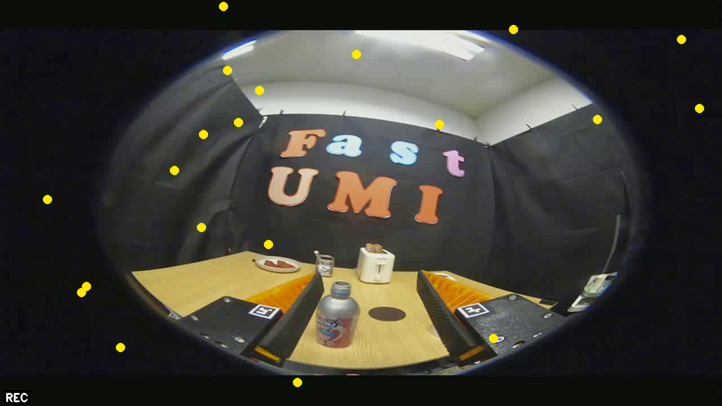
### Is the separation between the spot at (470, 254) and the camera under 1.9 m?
yes

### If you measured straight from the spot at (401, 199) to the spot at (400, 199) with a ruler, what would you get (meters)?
around 0.01 m

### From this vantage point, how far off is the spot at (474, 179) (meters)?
around 0.99 m

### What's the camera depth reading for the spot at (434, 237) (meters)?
around 0.91 m

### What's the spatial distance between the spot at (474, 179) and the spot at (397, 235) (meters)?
around 0.64 m

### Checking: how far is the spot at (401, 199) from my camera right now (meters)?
around 0.92 m

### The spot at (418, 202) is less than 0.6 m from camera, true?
no

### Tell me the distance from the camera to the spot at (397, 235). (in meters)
around 0.89 m

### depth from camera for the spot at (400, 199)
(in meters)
around 0.92 m

